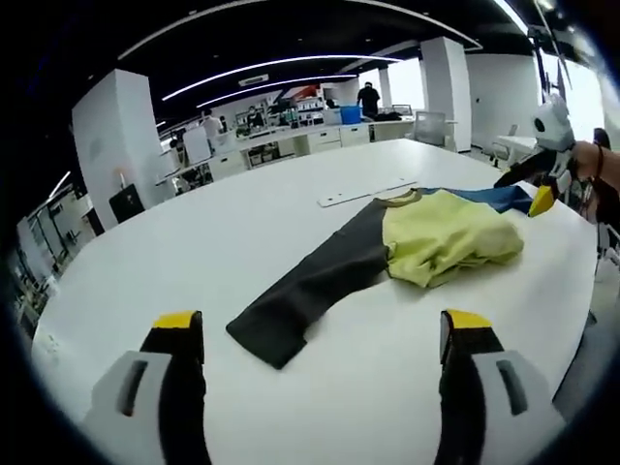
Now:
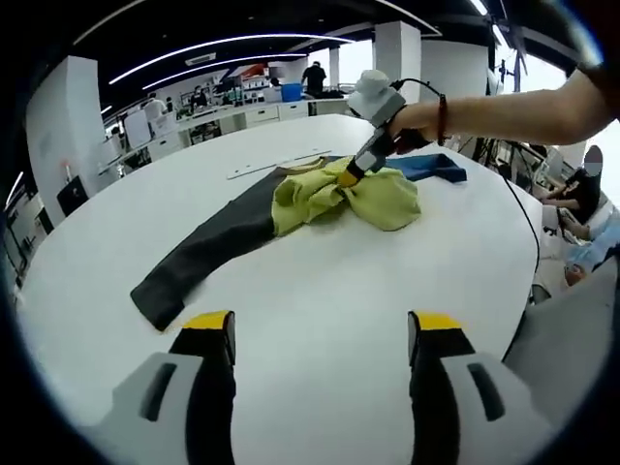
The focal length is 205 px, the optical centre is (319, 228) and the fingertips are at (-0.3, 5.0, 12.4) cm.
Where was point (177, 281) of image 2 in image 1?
[297, 317]
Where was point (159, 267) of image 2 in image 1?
[267, 301]
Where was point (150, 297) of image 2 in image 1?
[261, 333]
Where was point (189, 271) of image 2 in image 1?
[307, 307]
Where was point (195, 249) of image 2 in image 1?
[310, 284]
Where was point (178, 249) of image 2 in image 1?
[291, 282]
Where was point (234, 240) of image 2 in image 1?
[350, 276]
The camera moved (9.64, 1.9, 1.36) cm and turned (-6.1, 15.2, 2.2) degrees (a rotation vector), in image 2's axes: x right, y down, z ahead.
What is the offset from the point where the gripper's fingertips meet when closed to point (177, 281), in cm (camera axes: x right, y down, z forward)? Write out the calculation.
In image 1: (297, 317)
Lens distortion: too large to triangulate
Estimated depth ≈ 21.1 cm
Right of the camera ≈ -18.2 cm
Down from the camera ≈ 6.9 cm
Offset = (right, down, depth) - fingertips = (-18.2, 6.9, 21.1) - (-0.3, 5.0, 12.4) = (-17.9, 1.9, 8.7) cm
Between the fingers? no
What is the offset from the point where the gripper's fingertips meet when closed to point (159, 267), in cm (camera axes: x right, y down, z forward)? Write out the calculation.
In image 1: (267, 301)
Lens distortion: too large to triangulate
Estimated depth ≈ 21.6 cm
Right of the camera ≈ -22.2 cm
Down from the camera ≈ 5.5 cm
Offset = (right, down, depth) - fingertips = (-22.2, 5.5, 21.6) - (-0.3, 5.0, 12.4) = (-21.9, 0.5, 9.2) cm
Between the fingers? no
